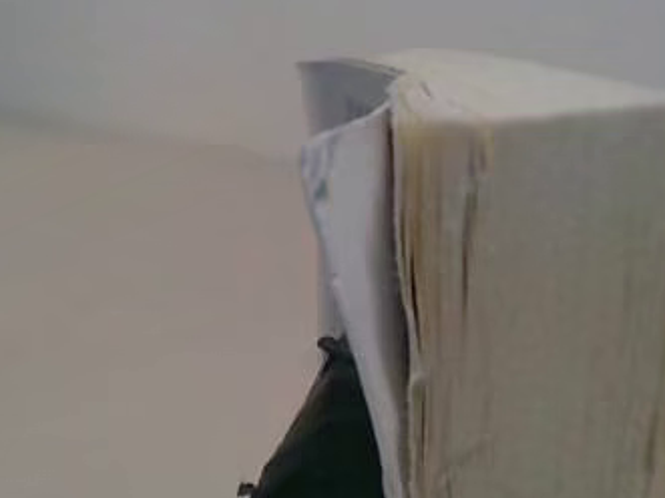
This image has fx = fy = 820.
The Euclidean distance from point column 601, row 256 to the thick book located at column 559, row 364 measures 0.9 cm.
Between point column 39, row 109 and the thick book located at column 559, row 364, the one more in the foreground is the thick book located at column 559, row 364.
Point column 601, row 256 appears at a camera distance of 5.9 cm.
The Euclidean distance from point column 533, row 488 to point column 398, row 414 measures 1.2 cm.
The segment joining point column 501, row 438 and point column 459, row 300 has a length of 1.1 cm.
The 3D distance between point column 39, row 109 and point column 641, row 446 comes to 97.7 cm.
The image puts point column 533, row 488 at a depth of 6.2 cm.
